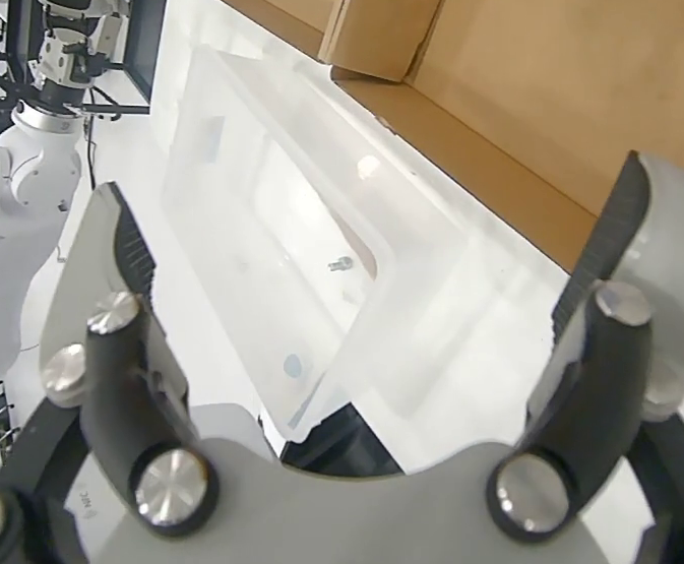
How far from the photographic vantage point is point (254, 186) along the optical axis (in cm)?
55.6

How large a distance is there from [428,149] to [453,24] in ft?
0.372

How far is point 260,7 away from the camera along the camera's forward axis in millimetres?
449

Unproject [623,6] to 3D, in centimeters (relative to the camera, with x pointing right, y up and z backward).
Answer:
(16.6, 15.7, -22.1)

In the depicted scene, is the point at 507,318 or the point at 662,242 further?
the point at 507,318

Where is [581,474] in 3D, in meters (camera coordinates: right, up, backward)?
(0.033, -0.024, -0.069)

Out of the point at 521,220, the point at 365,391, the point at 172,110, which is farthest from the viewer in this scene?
the point at 172,110

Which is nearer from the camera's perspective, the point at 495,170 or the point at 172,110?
the point at 495,170

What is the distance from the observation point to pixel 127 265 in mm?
98

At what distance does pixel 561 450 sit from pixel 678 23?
0.258 m

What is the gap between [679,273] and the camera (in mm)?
78

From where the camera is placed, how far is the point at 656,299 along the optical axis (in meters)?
0.080

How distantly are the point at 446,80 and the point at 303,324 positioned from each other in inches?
11.73

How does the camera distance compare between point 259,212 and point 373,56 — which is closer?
point 373,56

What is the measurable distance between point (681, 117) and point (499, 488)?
0.826 ft

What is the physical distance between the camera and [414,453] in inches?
16.57

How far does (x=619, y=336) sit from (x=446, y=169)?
0.705 ft

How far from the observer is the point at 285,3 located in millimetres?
450

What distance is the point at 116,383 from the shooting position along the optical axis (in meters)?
0.079

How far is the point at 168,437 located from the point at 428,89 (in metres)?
0.325

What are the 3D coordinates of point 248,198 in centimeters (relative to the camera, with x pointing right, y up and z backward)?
(-11.6, 10.8, -57.0)

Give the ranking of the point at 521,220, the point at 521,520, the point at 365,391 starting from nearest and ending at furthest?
the point at 521,520
the point at 521,220
the point at 365,391

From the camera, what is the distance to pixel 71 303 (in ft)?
0.305
